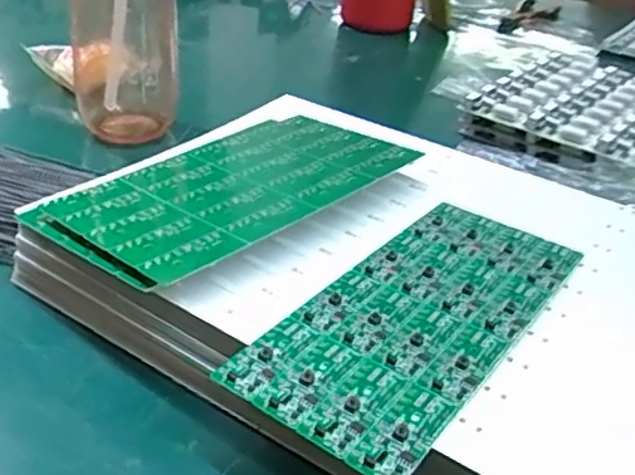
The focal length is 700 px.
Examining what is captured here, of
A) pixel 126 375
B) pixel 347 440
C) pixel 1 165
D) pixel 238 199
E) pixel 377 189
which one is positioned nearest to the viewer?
pixel 347 440

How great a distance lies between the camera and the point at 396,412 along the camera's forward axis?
0.843ft

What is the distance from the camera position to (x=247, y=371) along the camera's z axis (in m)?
0.267

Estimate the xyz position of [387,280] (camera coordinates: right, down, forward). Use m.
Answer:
(0.032, 0.020, 0.329)

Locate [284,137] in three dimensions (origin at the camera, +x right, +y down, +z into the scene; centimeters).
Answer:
(-2.0, -6.1, 42.8)

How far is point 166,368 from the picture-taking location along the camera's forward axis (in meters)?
0.313

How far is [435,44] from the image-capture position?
79.5 centimetres

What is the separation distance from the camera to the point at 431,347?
11.42 inches

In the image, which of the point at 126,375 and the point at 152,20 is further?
the point at 152,20

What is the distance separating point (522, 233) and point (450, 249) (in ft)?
0.150

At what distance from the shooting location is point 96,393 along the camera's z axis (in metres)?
0.306

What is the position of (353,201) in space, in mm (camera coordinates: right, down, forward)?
(20, -20, 395)

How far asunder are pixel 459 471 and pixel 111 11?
0.409 metres

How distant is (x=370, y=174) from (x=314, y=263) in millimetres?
68

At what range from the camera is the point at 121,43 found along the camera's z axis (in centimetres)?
51.2

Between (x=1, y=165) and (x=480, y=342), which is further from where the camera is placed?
(x=1, y=165)

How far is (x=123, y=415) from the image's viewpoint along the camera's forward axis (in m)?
0.295

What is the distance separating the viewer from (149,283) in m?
0.293

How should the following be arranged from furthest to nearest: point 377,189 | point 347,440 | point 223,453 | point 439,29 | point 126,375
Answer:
point 439,29 > point 377,189 > point 126,375 > point 223,453 > point 347,440

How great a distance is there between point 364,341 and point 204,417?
0.076 m

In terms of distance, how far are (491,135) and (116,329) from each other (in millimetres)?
354

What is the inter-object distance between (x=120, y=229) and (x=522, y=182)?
234 millimetres

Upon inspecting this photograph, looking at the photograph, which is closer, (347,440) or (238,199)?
(347,440)
